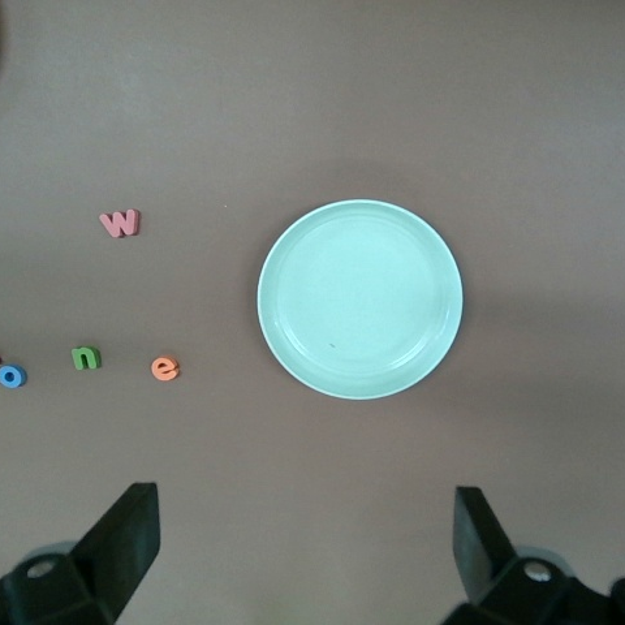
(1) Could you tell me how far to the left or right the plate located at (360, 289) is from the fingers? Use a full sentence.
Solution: Laterally, the plate located at (360, 289) lies away from the gripper tips by 3.0 centimeters to the right.
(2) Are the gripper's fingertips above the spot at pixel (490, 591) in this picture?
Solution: Yes.
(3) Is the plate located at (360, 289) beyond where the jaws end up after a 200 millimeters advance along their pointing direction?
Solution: yes
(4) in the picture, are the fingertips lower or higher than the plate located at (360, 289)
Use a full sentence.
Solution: In the picture, the fingertips appear lower than the plate located at (360, 289).
